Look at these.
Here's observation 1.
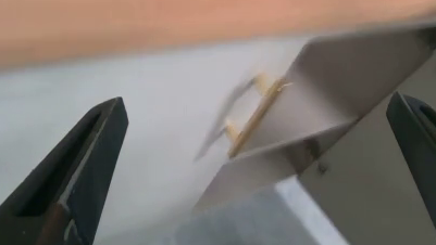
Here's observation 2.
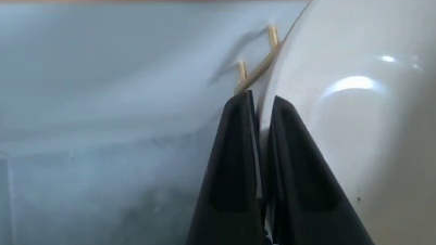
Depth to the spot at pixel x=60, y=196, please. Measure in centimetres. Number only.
83.8
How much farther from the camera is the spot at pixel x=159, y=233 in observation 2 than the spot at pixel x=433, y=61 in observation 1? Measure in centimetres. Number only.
27.5
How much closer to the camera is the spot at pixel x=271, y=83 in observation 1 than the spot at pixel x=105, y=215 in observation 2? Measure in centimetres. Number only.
48.4
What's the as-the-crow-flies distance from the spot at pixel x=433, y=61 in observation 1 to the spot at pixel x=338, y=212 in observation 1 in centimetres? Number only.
48.4
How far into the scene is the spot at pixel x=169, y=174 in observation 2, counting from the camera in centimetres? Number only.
90.7
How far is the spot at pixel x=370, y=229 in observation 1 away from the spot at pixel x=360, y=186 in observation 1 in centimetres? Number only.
12.1
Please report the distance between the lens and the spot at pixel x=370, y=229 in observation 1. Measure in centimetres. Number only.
87.1
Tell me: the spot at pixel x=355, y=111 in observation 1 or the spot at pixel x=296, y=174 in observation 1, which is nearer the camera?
spot at pixel x=355, y=111 in observation 1
